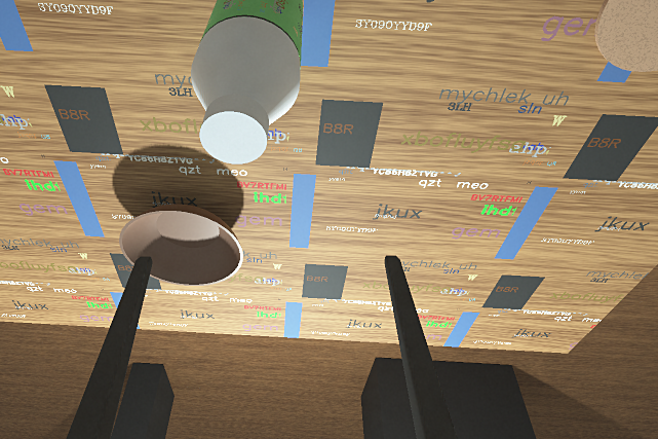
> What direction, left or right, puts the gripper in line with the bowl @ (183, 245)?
Left, judging by the image.
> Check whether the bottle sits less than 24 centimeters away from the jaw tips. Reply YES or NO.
YES.
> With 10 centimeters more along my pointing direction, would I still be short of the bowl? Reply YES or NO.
YES.
